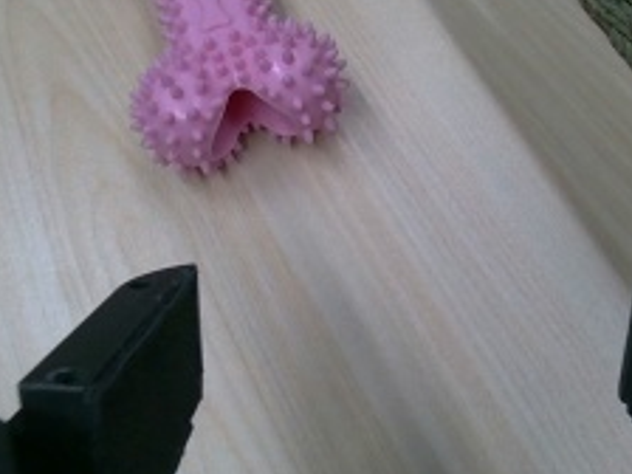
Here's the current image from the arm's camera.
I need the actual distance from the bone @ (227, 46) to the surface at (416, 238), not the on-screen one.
7.2 centimeters.
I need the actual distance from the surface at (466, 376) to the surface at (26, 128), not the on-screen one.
15.0 centimeters.
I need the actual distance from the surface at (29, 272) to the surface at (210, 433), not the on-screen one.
7.0 centimeters.
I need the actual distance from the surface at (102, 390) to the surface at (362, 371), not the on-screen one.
9.9 centimeters.
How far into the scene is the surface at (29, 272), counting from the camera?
17.7 centimeters.
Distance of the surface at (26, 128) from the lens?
19.4 centimeters.
